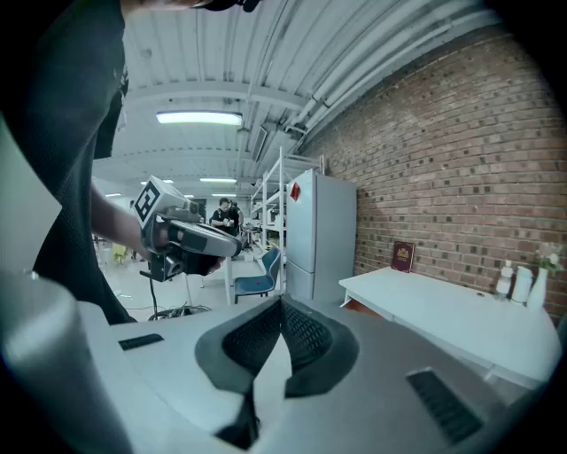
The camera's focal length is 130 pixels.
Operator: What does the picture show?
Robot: A wide-angle view from a gripper shows a workshop-like room with a refrigerator, a brick wall, a white table and a person holding a device.
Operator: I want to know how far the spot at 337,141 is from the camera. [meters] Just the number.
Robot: 1.46
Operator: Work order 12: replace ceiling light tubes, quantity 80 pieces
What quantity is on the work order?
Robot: 80 pieces
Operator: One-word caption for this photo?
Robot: Workshop
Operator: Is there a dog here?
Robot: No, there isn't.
